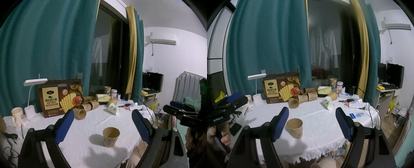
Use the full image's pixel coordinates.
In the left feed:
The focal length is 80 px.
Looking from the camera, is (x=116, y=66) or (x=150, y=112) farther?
(x=116, y=66)

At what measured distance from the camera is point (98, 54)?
1541mm

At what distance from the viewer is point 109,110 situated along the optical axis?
62.5 cm

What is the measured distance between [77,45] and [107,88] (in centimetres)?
53.5

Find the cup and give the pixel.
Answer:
(111, 137)

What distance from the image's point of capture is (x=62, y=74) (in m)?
0.610

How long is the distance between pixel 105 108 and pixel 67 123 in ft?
2.064

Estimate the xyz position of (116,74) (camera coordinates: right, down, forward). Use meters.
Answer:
(0.247, -0.234, 1.409)

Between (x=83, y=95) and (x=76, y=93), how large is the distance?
0.591 feet

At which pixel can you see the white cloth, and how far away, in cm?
[98, 119], 52.8 cm

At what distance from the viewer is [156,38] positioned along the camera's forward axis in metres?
1.496

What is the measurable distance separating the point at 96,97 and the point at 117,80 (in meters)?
0.735

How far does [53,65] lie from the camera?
50.8 cm

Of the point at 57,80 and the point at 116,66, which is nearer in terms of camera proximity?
the point at 57,80

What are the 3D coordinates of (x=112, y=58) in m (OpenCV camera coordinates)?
(0.187, -0.550, 1.424)

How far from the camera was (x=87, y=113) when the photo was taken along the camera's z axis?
1.919ft

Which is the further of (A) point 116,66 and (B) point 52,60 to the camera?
(A) point 116,66

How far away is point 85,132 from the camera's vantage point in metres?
0.388

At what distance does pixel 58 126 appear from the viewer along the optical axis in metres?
0.071
